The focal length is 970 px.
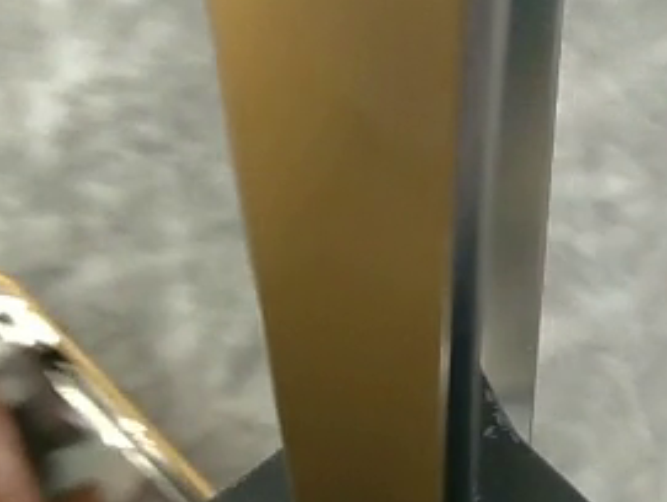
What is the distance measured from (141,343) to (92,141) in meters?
0.067

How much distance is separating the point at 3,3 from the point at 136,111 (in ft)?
0.176

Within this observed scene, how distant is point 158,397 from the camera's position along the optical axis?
29.7cm

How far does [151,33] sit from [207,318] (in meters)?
0.100

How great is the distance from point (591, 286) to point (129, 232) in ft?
0.529

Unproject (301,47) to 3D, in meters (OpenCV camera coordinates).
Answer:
(-0.002, -0.010, 0.051)

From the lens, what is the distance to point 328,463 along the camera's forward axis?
0.062 m

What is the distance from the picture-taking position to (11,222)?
0.993 ft

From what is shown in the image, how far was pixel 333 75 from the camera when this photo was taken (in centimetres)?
5.1

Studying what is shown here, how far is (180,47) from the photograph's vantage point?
0.334 metres

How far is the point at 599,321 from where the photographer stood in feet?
1.117

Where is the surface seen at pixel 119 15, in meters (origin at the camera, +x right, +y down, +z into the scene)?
(-0.070, -0.078, 0.333)

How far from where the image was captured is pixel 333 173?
53mm

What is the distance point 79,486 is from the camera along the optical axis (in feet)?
0.901

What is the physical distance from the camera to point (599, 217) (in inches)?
13.94

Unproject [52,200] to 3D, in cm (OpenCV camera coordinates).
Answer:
(-8.4, -1.5, 30.8)
